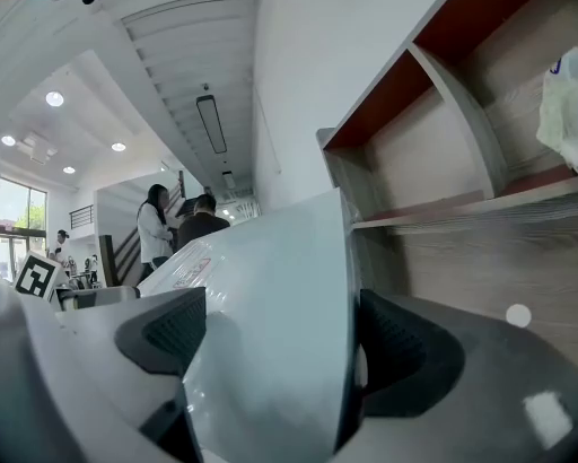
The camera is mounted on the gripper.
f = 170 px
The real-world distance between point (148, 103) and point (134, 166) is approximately 18.3 ft.
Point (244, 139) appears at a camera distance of 9.0 ft.
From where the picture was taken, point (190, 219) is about 4.1 ft away.
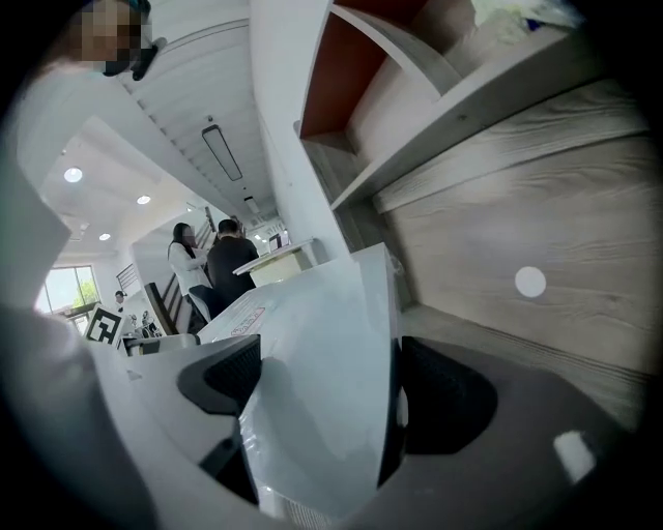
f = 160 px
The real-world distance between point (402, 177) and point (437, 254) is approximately 0.6 ft.
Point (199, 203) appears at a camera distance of 15.7 ft.
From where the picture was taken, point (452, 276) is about 0.9 ft away.
